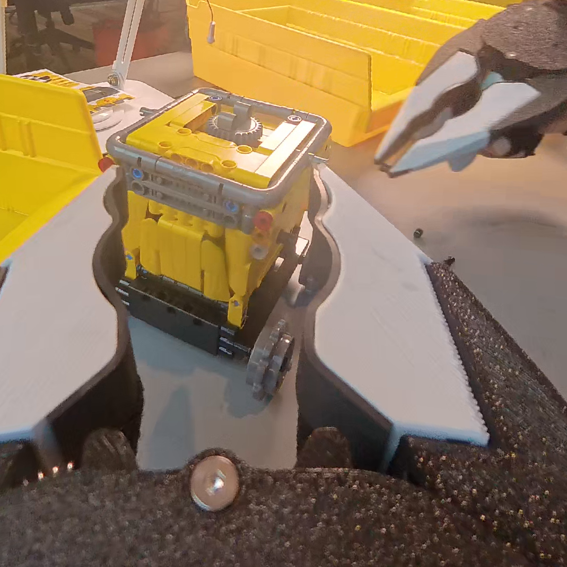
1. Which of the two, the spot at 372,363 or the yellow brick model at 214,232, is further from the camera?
the yellow brick model at 214,232
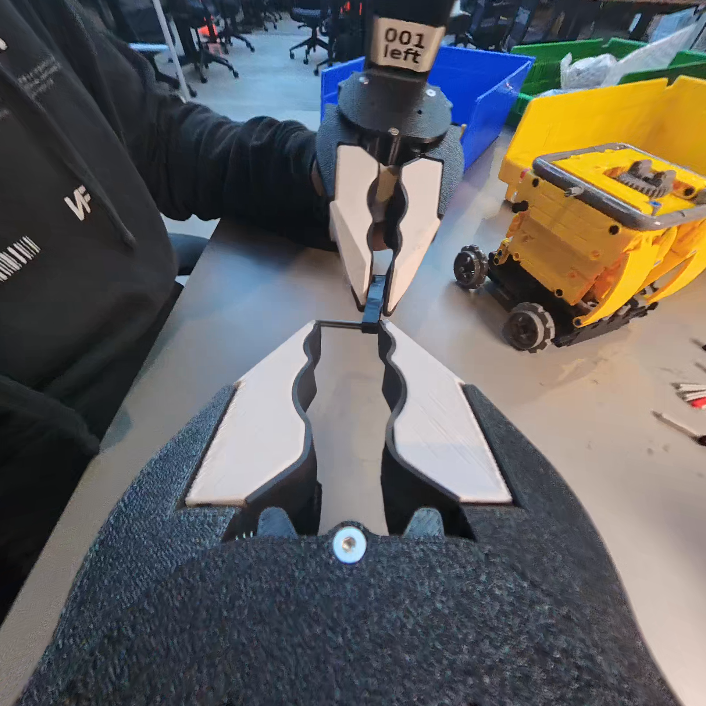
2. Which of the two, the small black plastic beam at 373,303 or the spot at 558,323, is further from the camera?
the spot at 558,323
